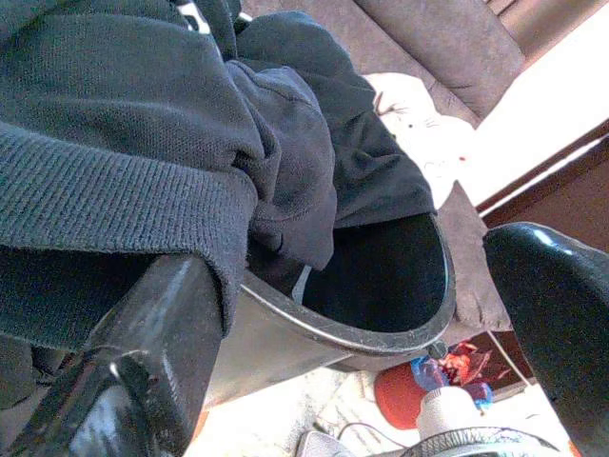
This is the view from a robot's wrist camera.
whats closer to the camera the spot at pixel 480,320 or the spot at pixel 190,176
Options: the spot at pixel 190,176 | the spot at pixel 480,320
the spot at pixel 190,176
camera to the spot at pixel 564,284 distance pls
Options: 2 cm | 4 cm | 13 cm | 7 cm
7 cm
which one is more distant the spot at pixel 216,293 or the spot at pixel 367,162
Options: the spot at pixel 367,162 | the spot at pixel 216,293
the spot at pixel 367,162
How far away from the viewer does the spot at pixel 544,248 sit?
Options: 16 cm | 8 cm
8 cm
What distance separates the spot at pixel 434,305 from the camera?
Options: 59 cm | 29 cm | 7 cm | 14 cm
29 cm
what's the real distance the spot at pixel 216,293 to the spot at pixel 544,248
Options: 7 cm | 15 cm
7 cm
